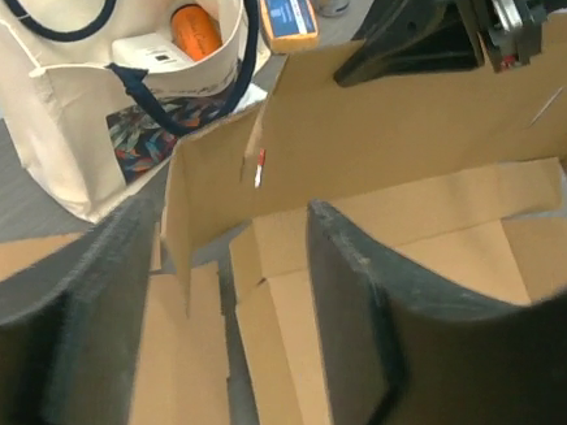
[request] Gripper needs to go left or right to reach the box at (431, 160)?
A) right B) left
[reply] A
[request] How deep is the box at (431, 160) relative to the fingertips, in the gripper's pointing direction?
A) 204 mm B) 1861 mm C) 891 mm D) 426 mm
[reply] A
